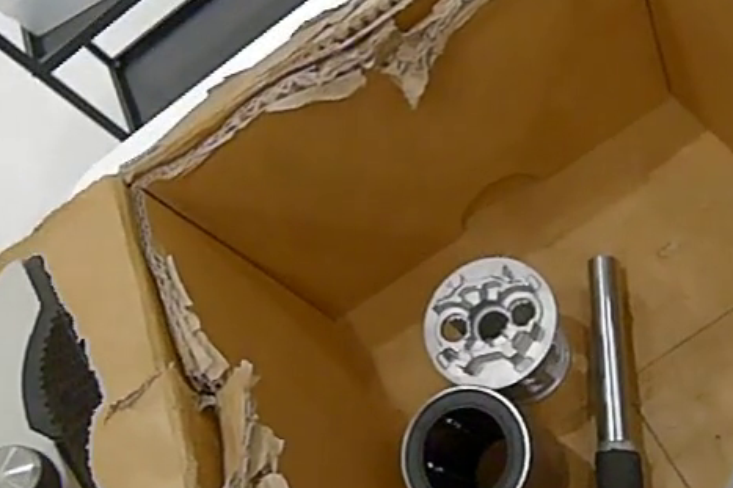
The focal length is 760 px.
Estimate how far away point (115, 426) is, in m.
0.23
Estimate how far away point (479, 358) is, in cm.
30.1
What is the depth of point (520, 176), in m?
0.38
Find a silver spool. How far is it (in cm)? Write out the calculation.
Position in the image: (493, 331)
Edge pixels: (427, 309), (565, 339)
Size in the image = √((565 − 427)² + (339 − 309)²) = 141 px
Real size ≈ 5.9 cm
Depth = focal length × real size ÷ size in the image = 760 × 5.9 ÷ 141 = 31.8 cm
